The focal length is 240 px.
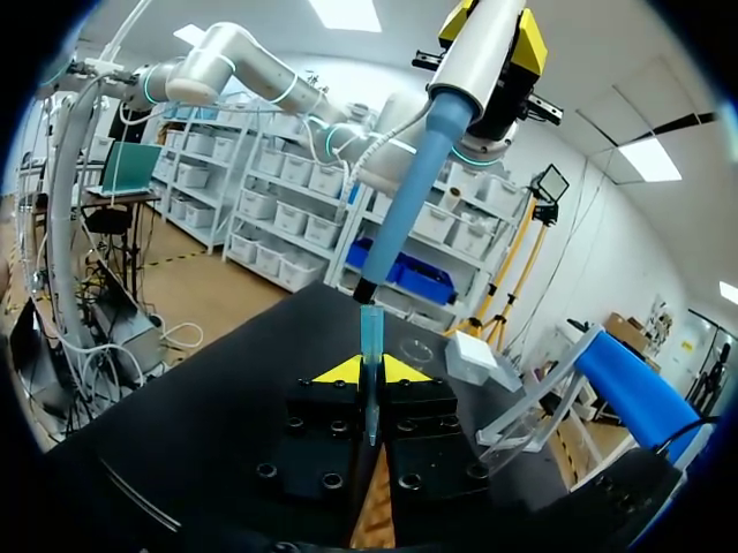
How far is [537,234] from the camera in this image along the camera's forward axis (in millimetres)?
2018

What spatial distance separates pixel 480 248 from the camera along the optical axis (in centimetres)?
170.9

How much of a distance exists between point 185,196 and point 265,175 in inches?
63.92

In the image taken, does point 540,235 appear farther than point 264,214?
No

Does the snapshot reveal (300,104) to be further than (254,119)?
No

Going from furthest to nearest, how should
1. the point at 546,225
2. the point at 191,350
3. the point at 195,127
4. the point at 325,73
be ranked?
the point at 195,127 > the point at 325,73 > the point at 546,225 > the point at 191,350

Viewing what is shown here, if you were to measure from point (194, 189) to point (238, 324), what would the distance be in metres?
1.976

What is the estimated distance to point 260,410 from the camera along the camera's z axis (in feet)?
0.830

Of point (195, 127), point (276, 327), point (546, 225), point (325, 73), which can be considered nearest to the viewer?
point (276, 327)

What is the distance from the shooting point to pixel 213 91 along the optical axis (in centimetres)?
29.8

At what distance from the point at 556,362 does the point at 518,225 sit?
3.537ft

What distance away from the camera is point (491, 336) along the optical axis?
181.9cm

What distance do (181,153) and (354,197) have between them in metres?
2.423

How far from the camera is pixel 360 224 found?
1886 millimetres

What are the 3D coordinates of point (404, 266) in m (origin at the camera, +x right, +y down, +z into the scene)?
(0.222, -0.019, 1.772)

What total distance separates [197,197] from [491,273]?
3.038m

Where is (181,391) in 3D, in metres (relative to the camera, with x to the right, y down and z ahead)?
(-0.246, 0.156, 0.208)

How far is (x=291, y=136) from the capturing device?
1.818 m

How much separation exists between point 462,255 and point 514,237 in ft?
1.403

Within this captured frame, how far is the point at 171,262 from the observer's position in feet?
5.459

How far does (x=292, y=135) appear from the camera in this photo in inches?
71.49

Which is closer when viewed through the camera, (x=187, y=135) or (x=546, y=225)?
(x=546, y=225)

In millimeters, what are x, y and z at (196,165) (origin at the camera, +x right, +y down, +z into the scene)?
(-2314, -1359, 2343)
